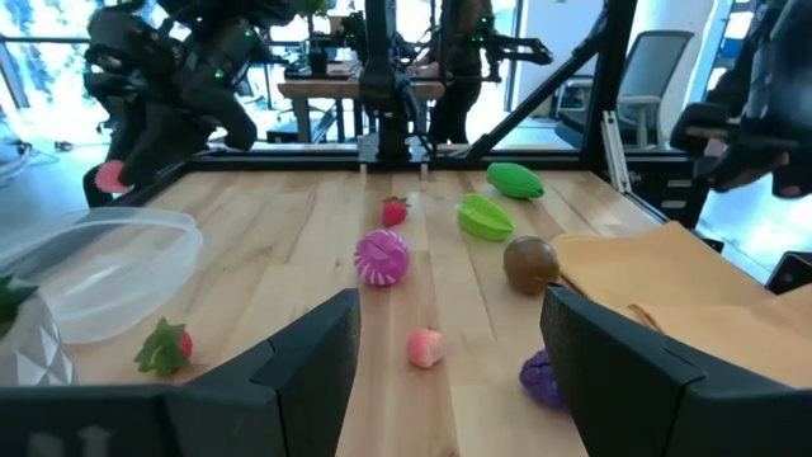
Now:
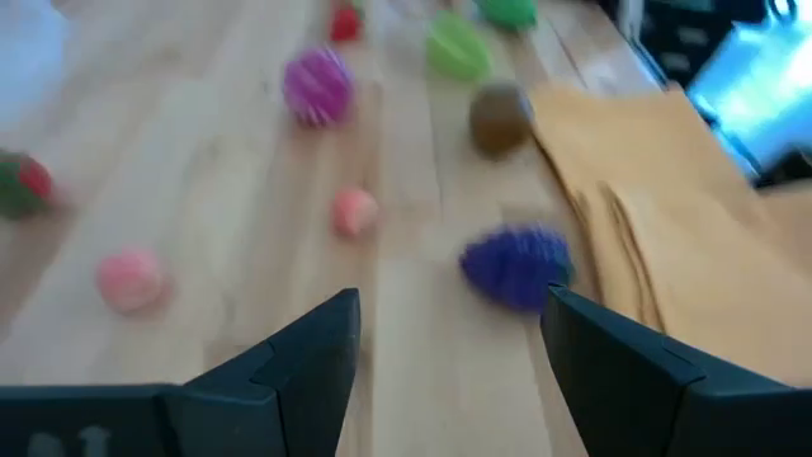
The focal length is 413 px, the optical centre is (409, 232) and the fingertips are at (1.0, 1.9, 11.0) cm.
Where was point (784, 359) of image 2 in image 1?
out of view
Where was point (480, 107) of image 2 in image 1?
[511, 254]
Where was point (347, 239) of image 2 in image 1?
[423, 372]
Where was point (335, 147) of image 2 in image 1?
[400, 301]
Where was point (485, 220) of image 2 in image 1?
[536, 344]
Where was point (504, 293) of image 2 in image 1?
[562, 402]
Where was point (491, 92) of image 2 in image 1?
[518, 241]
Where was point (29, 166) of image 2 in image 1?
[183, 335]
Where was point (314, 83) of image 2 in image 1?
[379, 252]
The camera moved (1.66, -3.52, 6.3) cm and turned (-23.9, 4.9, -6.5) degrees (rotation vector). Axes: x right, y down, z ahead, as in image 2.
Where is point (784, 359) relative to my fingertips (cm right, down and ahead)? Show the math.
In image 1: out of view, so can't triangulate
Estimated depth ≈ 23.1 cm
Right of the camera ≈ 21.3 cm
Down from the camera ≈ 7.2 cm
From the fingertips = (right, down, depth) - fingertips = (21.3, 7.2, 23.1) - (1.0, 1.9, 11.0) = (20.3, 5.3, 12.1) cm
Between the fingers? no
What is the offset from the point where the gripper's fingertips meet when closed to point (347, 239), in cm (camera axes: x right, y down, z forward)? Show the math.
In image 1: (423, 372)
Lens distortion: small
With the camera's turn undone = (423, 372) rotated by (23.9, -4.9, 6.5) degrees = (382, 194)
Disparity in y = 194 - 239 = -45 px
Pixels from centre = 194 - 232 = -38 px
Depth = (focal length * move down - pixels from centre * move ahead) / disparity = (413 * (-3.52) - (-38) * 6.3) / (-45) = (-1453.76 - (-239.4)) / (-45) = -1214.36 / (-45) = 27.0 cm
Right of the camera = (x - centre x) * depth / focal length = (347 - 409) * 27.0 / 413 = -4.1 cm
Down from the camera = (y - centre y) * depth / focal length = (239 - 232) * 27.0 / 413 = 0.5 cm
From the fingertips = (right, down, depth) - fingertips = (-4.1, 0.5, 27.0) - (1.0, 1.9, 11.0) = (-5.1, -1.4, 16.0) cm
Between the fingers? no
